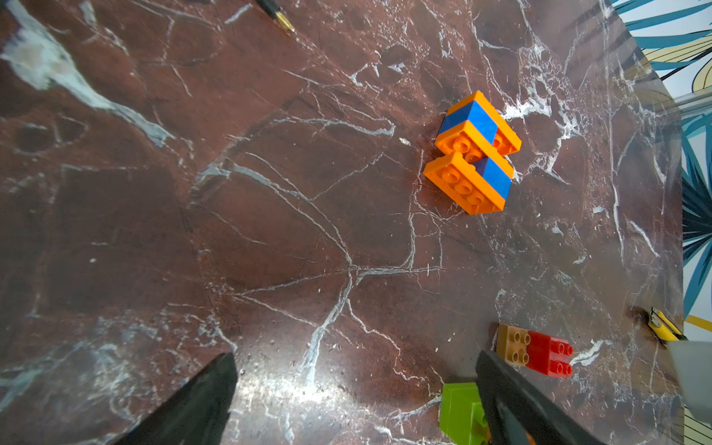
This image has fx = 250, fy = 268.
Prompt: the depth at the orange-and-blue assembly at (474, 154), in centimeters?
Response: 20.8 cm.

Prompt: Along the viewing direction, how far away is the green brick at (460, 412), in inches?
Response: 7.3 in.

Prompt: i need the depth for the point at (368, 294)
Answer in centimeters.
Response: 17.8 cm.

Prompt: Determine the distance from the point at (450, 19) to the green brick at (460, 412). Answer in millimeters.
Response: 316 mm.

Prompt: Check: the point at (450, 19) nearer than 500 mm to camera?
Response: Yep.

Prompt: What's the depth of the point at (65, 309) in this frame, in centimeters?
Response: 11.0 cm.

